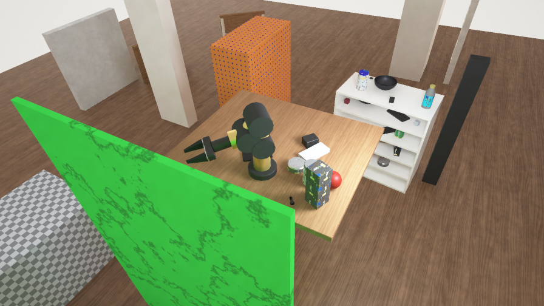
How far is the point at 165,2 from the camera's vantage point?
2.43 metres

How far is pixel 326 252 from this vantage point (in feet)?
6.85

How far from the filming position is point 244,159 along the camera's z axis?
1.57 metres

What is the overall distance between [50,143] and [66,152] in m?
0.08

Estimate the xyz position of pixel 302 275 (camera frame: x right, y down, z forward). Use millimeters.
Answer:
(183, 743, 1980)

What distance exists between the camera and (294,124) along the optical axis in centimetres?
176.9

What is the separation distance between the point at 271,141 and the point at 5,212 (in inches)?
61.42

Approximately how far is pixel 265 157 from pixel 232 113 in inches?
22.79

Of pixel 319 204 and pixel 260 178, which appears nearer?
pixel 319 204

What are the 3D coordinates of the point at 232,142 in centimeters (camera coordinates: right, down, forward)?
(-15.8, -4.3, 131.2)

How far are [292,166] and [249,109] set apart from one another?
0.35 meters

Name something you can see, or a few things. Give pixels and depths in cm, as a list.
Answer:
- can [295,165]: 148.4 cm
- box [318,184]: 123.4 cm

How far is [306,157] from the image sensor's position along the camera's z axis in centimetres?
154.0

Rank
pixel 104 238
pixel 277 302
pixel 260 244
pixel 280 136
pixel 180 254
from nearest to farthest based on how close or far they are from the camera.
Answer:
1. pixel 260 244
2. pixel 277 302
3. pixel 180 254
4. pixel 104 238
5. pixel 280 136

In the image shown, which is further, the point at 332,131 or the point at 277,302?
the point at 332,131

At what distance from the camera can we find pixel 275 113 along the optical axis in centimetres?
185.7

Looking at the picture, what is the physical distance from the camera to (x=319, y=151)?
1569 millimetres

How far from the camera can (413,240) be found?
213.0 cm
